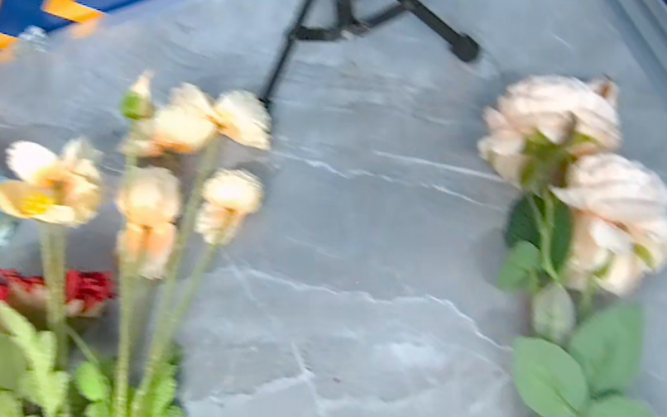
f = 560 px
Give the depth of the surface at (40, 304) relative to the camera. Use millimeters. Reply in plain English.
Around 318 millimetres.
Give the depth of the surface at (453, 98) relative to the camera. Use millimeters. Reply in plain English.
Around 419 millimetres.
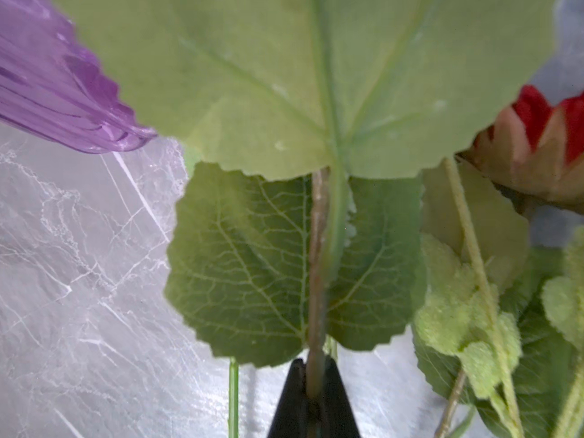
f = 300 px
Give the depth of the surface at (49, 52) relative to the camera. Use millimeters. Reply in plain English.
Around 111 millimetres.
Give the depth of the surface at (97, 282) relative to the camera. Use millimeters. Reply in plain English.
Around 194 millimetres.
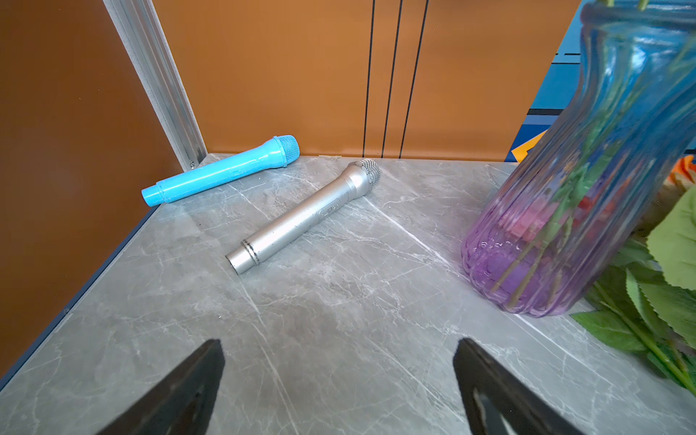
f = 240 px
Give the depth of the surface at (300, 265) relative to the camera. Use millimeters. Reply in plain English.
Around 281 millimetres.
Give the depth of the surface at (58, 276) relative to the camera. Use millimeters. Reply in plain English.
Around 275 millimetres.
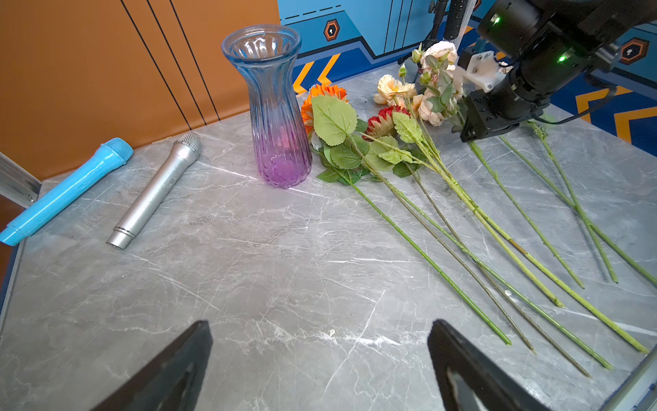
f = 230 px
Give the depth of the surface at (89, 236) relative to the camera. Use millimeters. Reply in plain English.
Around 391 millimetres.
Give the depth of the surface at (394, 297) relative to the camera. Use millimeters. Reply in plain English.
Around 318 millimetres.
